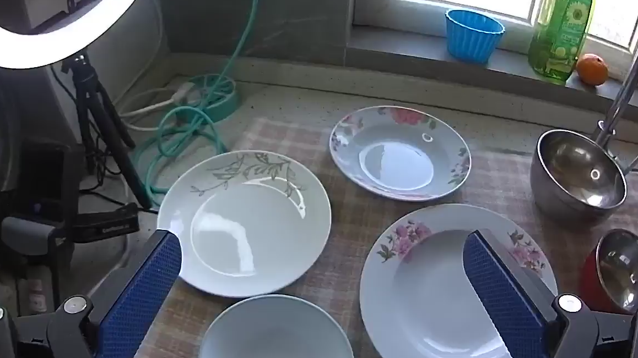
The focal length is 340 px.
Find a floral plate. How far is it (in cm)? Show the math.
Position in the image: (400, 153)
Edges: (331, 131), (467, 174)
Span in the image = sqrt((467 - 331)^2 + (174 - 131)^2) = 143 px
Physical span ≈ 17.6 cm
Distance from the camera = focal length * physical span / span in the image = 340 * 17.6 / 143 = 41.8 cm
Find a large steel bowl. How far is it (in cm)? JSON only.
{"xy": [578, 183], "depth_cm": 34.7}
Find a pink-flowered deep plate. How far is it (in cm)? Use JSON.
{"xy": [428, 325], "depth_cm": 25.6}
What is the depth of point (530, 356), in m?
0.057
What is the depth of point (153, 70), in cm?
57.1
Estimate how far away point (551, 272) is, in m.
0.267
